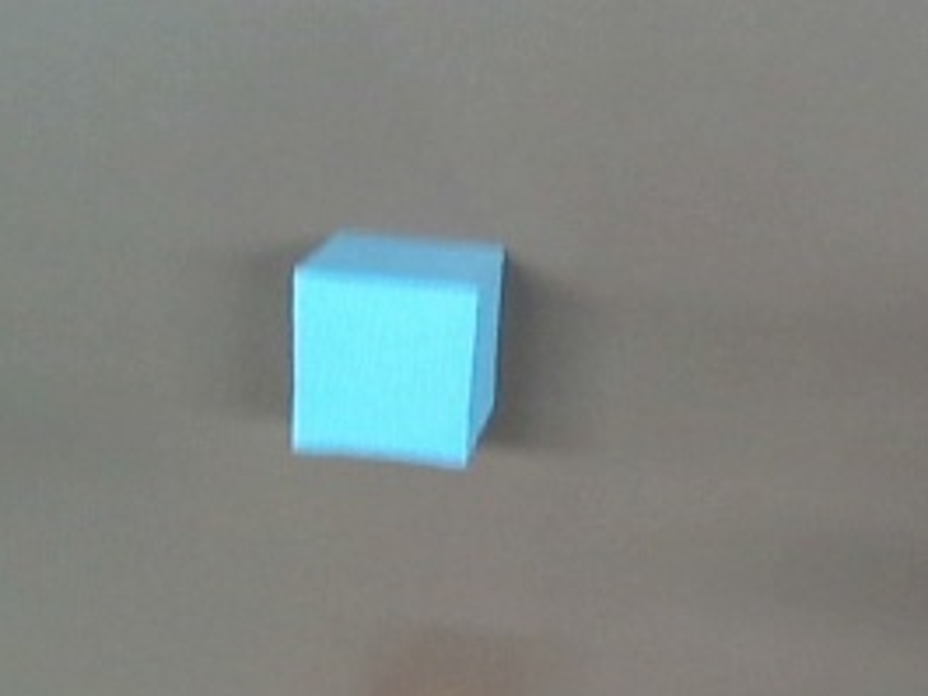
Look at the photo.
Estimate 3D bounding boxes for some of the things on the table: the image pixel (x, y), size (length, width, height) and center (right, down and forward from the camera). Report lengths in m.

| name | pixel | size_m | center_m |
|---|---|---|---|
| light blue cube | [393, 341] | [0.066, 0.062, 0.066] | [-0.017, -0.003, 0.472] |

